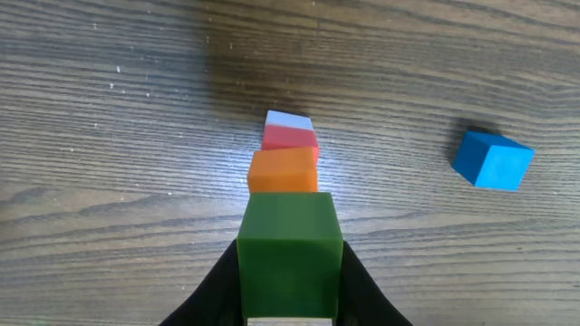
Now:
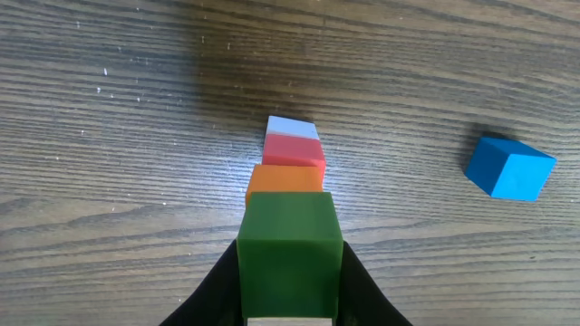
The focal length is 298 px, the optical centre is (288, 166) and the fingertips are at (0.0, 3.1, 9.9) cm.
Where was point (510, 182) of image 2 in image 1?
[492, 172]
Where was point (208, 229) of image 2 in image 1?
[211, 218]
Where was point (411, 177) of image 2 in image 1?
[402, 170]
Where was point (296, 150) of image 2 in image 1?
[293, 142]
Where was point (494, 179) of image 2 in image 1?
[477, 170]
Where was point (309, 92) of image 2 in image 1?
[305, 89]
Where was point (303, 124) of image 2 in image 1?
[299, 118]
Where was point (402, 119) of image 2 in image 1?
[392, 114]
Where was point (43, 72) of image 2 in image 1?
[61, 70]
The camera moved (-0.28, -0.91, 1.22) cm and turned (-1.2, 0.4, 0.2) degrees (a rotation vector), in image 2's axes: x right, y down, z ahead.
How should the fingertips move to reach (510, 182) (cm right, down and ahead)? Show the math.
Same point in image 1: (492, 172)
Lens distortion: small
Without the rotation = (492, 172) rotated by (1.2, -0.4, -0.2) degrees = (489, 165)
Parallax in x = 489 − 510 = -21 px
Pixels from centre = 489 − 288 = 201 px
Depth = (focal length × move right − pixels from centre × move ahead) ÷ parallax = (298 × (-0.28) − 201 × 1.22) ÷ (-21) = (-83.44 − 245.22) ÷ (-21) = -328.66 ÷ (-21) = 15.7 cm
Right of the camera ≈ 11.9 cm
Down from the camera ≈ 0.9 cm
Offset = (right, down, depth) − fingertips = (11.9, 0.9, 15.7) − (0.0, 3.1, 9.9) = (11.9, -2.2, 5.8) cm
Between the fingers? no
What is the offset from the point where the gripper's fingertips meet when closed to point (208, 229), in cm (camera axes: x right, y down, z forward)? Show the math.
Same point in image 1: (211, 218)
Lens distortion: small
Without the rotation = (211, 218) rotated by (1.2, -0.4, -0.2) degrees = (209, 212)
Parallax in y = 212 − 229 = -17 px
Pixels from centre = 212 − 166 = 46 px
Depth = (focal length × move down − pixels from centre × move ahead) ÷ parallax = (298 × (-0.91) − 46 × 1.22) ÷ (-17) = (-271.18 − 56.12) ÷ (-17) = -327.3 ÷ (-17) = 19.3 cm
Right of the camera = (x − centre x) × depth ÷ focal length = (208 − 288) × 19.3 ÷ 298 = -5.2 cm
Down from the camera = (y − centre y) × depth ÷ focal length = (229 − 166) × 19.3 ÷ 298 = 4.1 cm
Offset = (right, down, depth) − fingertips = (-5.2, 4.1, 19.3) − (0.0, 3.1, 9.9) = (-5.2, 1.0, 9.4) cm
Between the fingers? no
